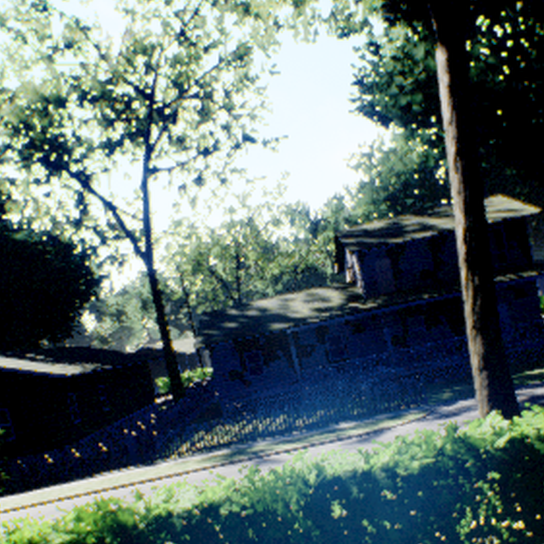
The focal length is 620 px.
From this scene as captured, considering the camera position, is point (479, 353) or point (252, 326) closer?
point (479, 353)

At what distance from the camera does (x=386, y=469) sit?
8394mm

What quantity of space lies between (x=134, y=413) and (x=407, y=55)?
2808 centimetres

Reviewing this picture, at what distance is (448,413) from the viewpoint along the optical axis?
2218cm

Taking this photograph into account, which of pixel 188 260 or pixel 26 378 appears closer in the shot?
pixel 26 378

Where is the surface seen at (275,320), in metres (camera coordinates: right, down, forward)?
(0.28, 3.18, 37.80)

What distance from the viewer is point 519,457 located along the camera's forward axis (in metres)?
8.23

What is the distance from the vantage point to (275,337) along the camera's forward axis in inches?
1468

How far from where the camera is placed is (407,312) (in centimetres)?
3706

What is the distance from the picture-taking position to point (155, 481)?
21665 mm

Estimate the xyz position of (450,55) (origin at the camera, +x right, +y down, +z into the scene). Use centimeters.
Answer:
(345, -403, 1256)

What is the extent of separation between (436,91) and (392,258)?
1280cm

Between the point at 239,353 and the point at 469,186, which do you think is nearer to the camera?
the point at 469,186

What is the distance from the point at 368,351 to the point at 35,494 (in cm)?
2048

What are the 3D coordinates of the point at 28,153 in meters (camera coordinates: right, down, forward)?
(-15.74, -7.21, 43.09)

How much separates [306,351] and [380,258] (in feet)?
23.3

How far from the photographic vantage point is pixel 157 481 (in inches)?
850

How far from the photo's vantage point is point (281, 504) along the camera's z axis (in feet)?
26.8

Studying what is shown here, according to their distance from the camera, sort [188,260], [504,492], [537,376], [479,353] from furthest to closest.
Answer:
[188,260] > [537,376] > [479,353] > [504,492]

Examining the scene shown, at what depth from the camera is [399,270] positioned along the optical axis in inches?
1471

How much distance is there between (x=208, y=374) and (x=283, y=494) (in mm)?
66620

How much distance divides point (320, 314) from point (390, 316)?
422 centimetres

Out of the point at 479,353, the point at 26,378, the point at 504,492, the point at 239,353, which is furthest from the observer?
the point at 239,353
